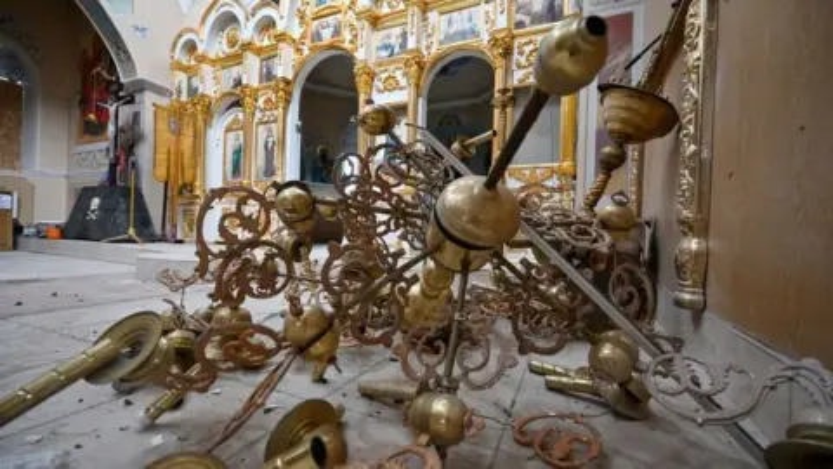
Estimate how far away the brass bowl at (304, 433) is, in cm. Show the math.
Endpoints: (264, 451), (347, 451)
Actual span ~ 12.9 cm
Span in the image = 347 - 264 = 83 px
Focal length ~ 390 px
Distance = focal length * actual span / span in the image = 390 * 12.9 / 83 = 60.6 cm
